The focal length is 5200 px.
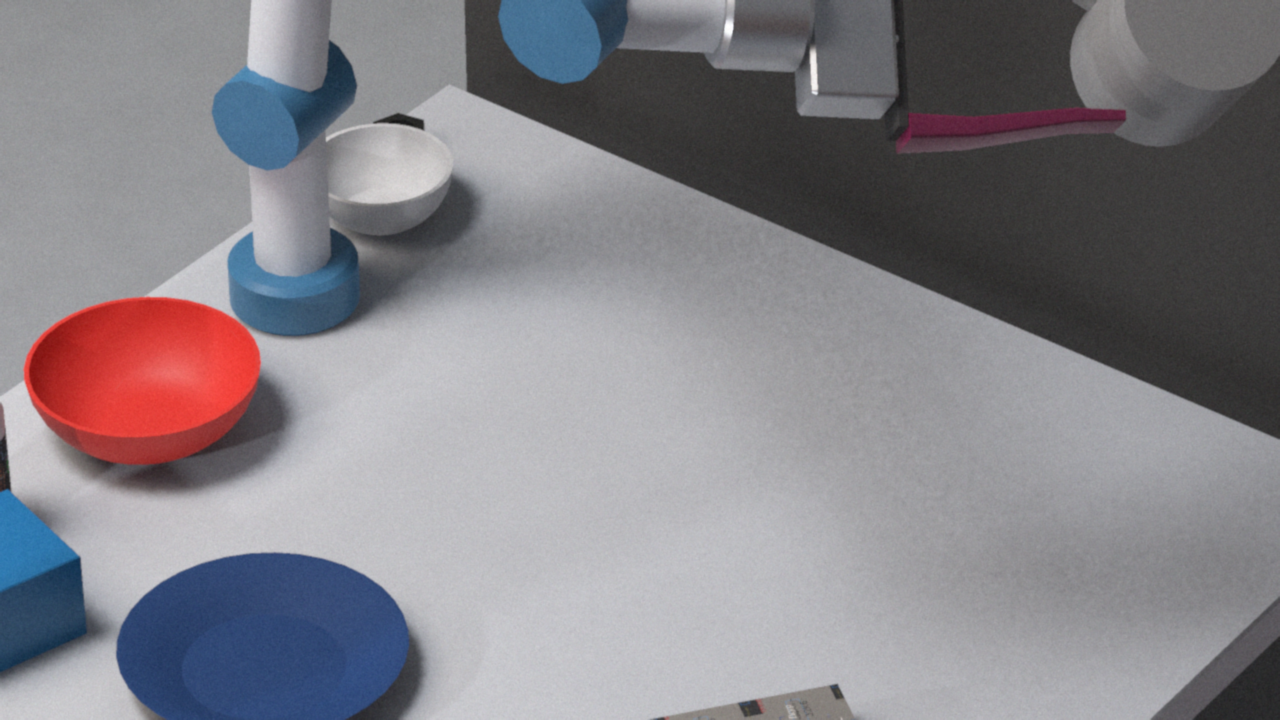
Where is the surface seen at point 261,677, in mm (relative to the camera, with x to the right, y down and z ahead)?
(-208, 174, 2855)

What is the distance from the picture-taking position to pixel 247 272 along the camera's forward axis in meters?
3.110

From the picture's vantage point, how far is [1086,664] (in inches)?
112.94

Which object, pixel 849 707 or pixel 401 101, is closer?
pixel 849 707

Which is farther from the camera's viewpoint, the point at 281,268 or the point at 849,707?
the point at 281,268

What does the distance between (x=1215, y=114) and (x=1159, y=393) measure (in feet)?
1.212

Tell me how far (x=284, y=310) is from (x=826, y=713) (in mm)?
486

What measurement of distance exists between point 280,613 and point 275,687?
0.064 meters

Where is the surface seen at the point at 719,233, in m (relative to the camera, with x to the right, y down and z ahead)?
(0.049, -0.078, 3.203)

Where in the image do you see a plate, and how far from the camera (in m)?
(262, 641), 2.880 m

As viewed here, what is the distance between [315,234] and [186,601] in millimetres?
298

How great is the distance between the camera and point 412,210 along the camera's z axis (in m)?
3.169

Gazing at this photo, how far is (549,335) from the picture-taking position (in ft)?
10.229

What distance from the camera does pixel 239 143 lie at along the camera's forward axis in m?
3.050

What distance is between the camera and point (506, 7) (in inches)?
104.13

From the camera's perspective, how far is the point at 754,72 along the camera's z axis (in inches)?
126.15

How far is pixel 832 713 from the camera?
2800mm

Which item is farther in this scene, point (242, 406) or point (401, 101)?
point (401, 101)
